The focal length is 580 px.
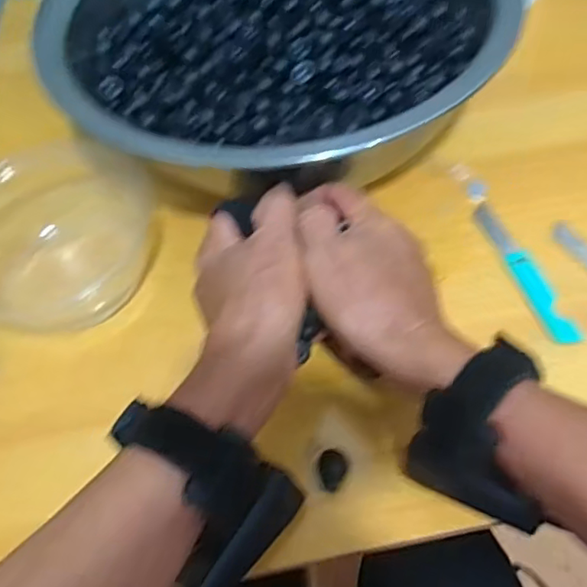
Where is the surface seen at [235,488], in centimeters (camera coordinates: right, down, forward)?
(-2.7, 9.2, 28.3)

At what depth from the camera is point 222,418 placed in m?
0.259

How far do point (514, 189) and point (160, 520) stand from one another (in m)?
0.328

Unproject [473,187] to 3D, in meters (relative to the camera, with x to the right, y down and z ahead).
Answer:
(0.132, -0.078, 0.418)

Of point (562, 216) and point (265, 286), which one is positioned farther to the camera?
point (562, 216)

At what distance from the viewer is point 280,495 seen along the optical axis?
11.76 inches

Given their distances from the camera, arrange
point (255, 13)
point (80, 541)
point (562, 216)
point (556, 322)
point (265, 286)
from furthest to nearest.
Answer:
point (255, 13) → point (562, 216) → point (556, 322) → point (265, 286) → point (80, 541)

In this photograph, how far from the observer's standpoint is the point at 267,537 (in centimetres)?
29.5

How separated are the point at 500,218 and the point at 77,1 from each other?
0.349 metres

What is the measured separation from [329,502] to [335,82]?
0.297 metres

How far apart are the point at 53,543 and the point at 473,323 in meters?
0.256

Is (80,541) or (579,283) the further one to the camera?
(579,283)

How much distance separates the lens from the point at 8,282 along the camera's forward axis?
1.356 feet

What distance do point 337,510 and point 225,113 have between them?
11.55 inches

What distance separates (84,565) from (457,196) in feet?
1.077

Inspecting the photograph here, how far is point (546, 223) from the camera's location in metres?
0.402

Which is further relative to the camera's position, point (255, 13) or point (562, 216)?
point (255, 13)

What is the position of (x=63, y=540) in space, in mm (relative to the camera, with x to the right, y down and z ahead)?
(-83, 89, 220)

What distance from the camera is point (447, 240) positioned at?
1.307ft

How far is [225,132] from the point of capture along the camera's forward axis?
17.33 inches

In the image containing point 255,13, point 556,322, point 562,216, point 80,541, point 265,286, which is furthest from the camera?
point 255,13

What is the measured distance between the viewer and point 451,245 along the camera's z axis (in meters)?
0.395

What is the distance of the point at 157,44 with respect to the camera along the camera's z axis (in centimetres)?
43.6
